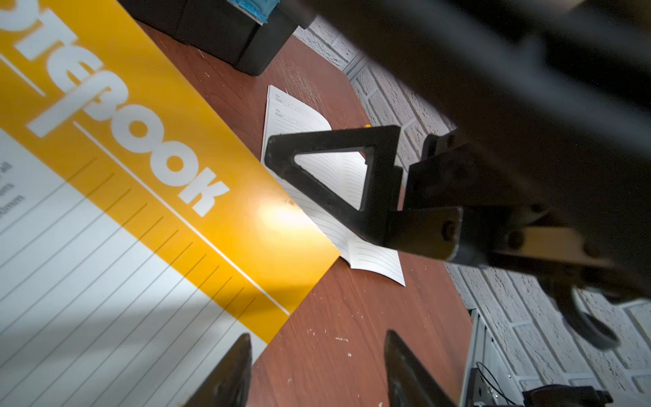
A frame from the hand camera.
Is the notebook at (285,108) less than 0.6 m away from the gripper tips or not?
yes
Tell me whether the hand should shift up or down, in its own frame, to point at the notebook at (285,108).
up
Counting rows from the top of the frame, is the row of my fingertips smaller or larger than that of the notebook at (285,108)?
larger
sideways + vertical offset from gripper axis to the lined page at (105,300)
0.085 m left and 0.018 m up
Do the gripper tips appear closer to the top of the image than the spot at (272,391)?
yes
